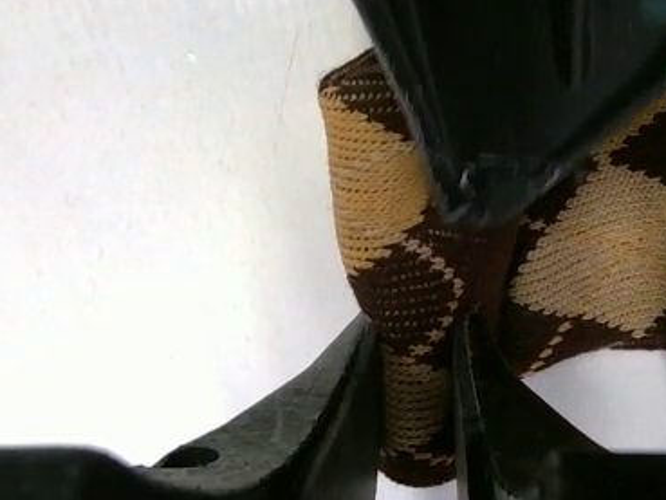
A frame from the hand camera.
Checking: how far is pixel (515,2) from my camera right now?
3.2 in
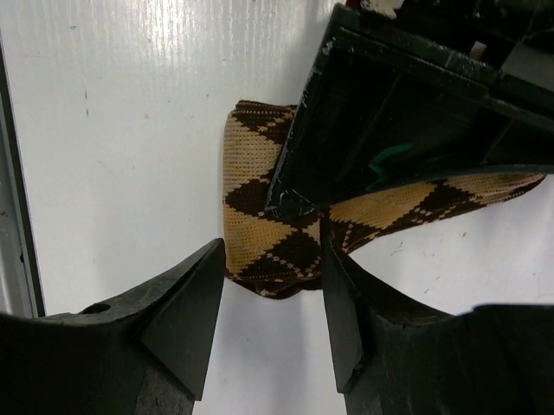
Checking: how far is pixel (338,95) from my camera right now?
4.4 in
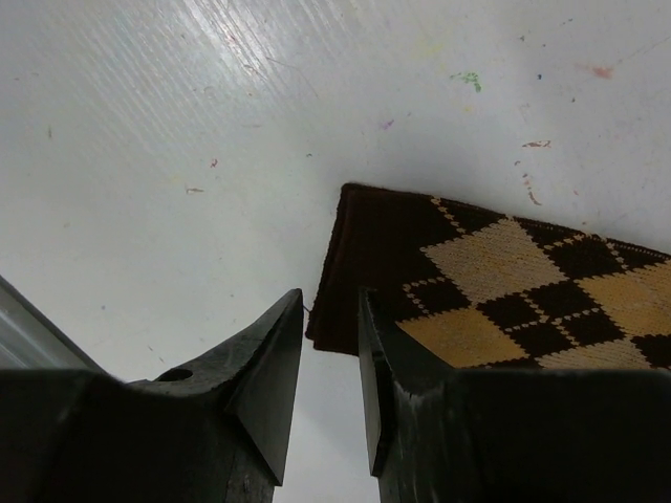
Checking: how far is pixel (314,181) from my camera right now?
6.0 in
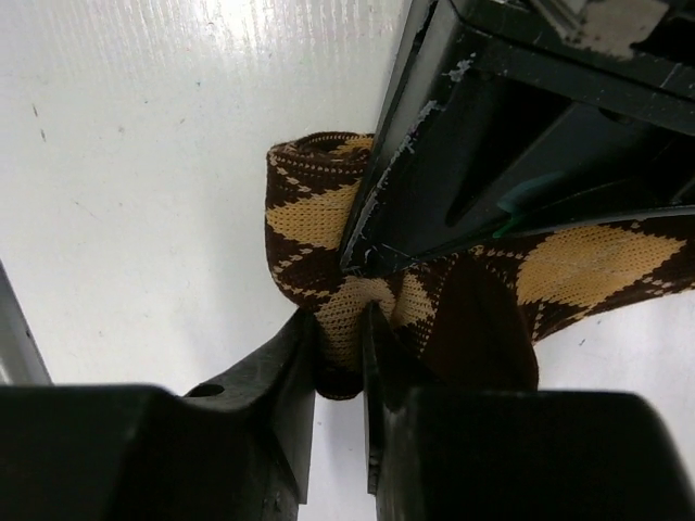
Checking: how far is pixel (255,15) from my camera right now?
5.0 in
